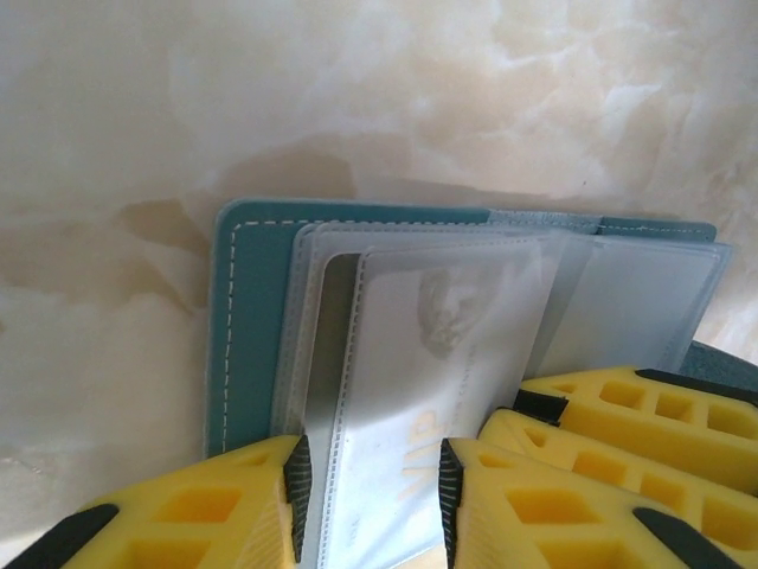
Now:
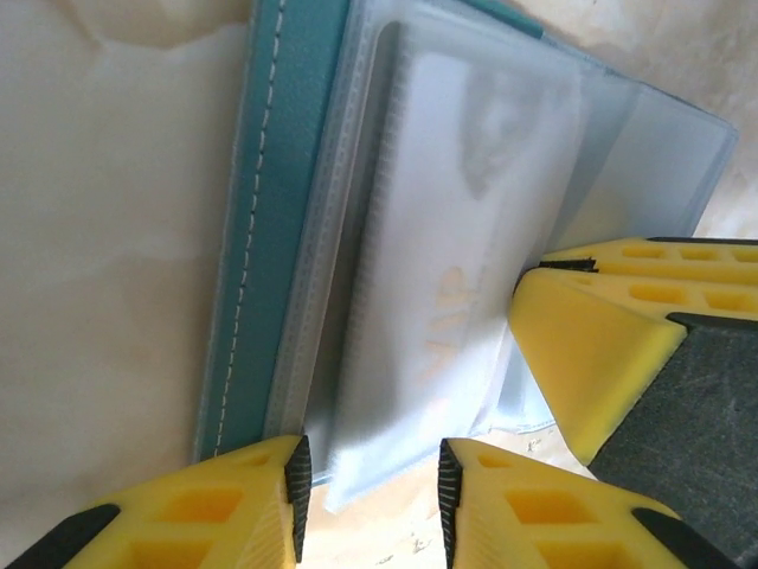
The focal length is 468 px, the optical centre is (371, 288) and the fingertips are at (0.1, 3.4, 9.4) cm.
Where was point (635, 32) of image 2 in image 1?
[626, 194]
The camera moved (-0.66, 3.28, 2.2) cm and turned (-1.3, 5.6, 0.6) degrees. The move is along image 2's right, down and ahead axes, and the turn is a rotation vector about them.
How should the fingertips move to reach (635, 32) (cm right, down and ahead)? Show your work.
Same point in image 1: (626, 194)
Lens distortion: small
Without the rotation = (626, 194) rotated by (1.3, -5.6, -0.6) degrees = (570, 185)
Shift in y = 185 − 32 = 153 px
Pixels from centre = 185 − 288 = -103 px
Depth = (focal length × move down − pixels from centre × move ahead) ÷ shift = (468 × 3.28 − (-103) × 2.2) ÷ 153 = (1535.04 − (-226.6)) ÷ 153 = 1761.64 ÷ 153 = 11.5 cm
Right of the camera ≈ 6.6 cm
Down from the camera ≈ -6.3 cm
Offset = (right, down, depth) − fingertips = (6.6, -6.3, 11.5) − (0.1, 3.4, 9.4) = (6.5, -9.7, 2.1) cm
Between the fingers? no
